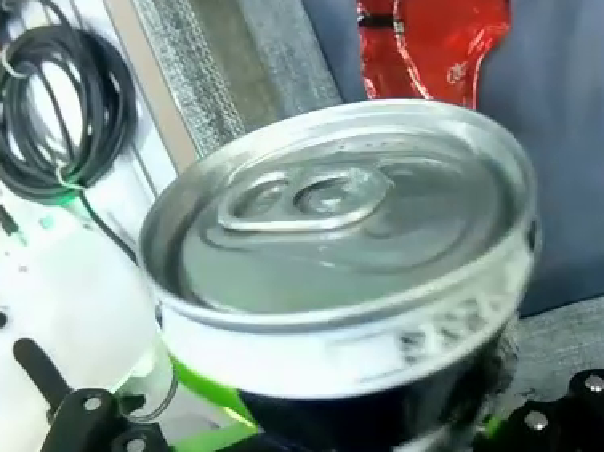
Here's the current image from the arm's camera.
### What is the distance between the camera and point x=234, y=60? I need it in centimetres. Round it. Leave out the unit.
22

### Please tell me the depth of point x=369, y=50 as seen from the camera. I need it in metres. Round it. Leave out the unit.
0.19

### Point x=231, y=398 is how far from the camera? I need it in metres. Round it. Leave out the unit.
0.10

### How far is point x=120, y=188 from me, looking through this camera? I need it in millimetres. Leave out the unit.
470

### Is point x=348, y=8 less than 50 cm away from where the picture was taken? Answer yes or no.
yes

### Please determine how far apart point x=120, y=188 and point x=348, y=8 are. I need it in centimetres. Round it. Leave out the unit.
29

